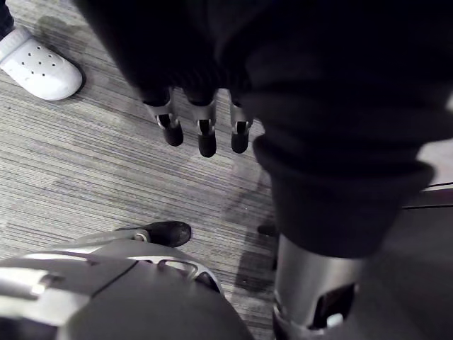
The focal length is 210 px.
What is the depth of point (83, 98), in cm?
49.7
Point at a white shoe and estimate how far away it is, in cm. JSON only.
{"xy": [39, 64], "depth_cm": 44.5}
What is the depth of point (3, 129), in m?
0.446
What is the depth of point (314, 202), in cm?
6.3
